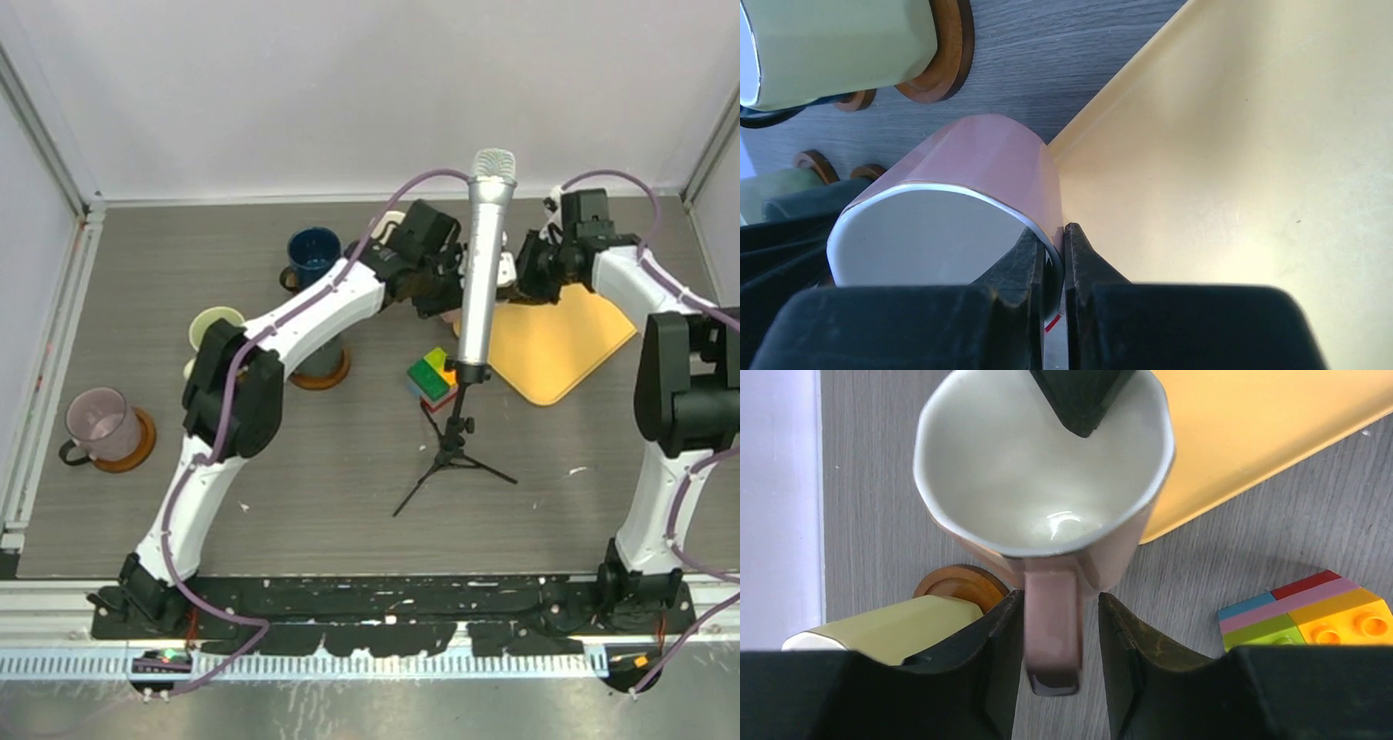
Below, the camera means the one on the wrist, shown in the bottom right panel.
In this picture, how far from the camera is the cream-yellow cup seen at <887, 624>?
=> 18.5 cm, roughly.
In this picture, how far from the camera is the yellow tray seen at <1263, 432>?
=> 18.3 cm, roughly.
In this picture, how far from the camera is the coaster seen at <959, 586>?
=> 26.7 cm, roughly.
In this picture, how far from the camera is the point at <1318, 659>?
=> 3.3 cm, roughly.
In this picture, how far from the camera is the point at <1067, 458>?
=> 13.3 cm, roughly.
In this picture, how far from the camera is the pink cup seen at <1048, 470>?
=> 13.7 cm, roughly.
